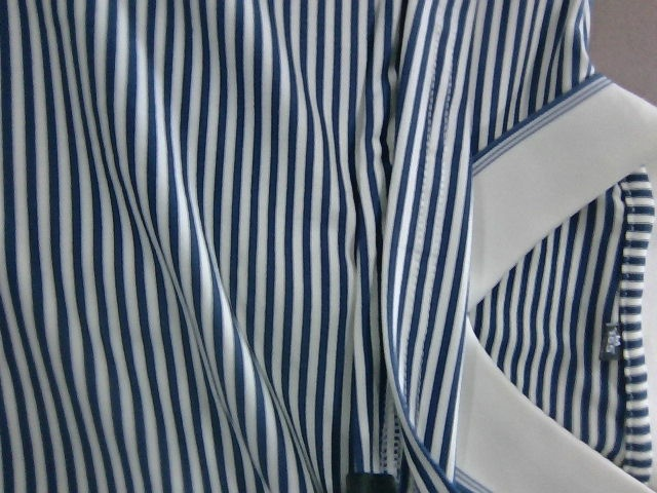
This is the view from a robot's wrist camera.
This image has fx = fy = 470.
What depth does the camera see the spot at (x=545, y=338) at? Give it in meters. Answer in JSON. Answer: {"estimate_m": 0.188}
depth of the spot at (x=252, y=329)
Give it in meters. Answer in JSON. Answer: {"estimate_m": 0.162}
How far is the spot at (x=614, y=279) from me, looking through this camera? Give it in meters. Answer in JSON. Answer: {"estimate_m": 0.186}
In this picture, how far from the camera is the spot at (x=274, y=389)? Give it in meters. Answer in JSON. Answer: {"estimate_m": 0.165}
What's the distance to the spot at (x=217, y=350) from the camera position? Give it in meters. Answer in JSON. Answer: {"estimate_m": 0.153}
